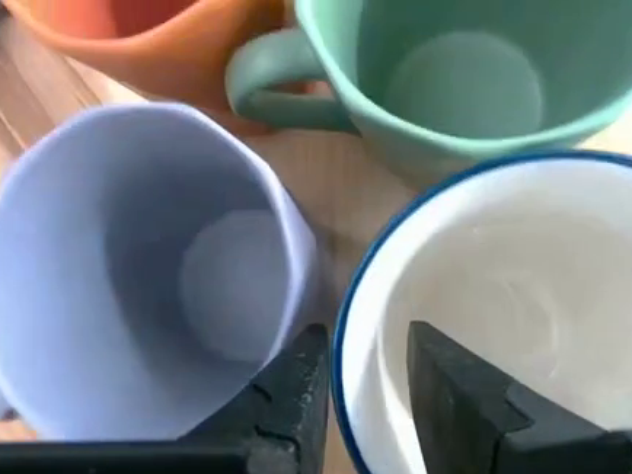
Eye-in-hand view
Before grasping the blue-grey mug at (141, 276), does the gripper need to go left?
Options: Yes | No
Yes
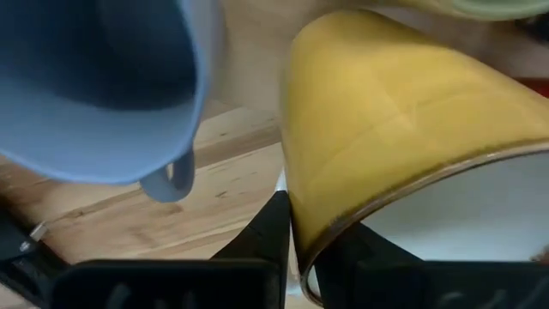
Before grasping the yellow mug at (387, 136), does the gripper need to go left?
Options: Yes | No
No
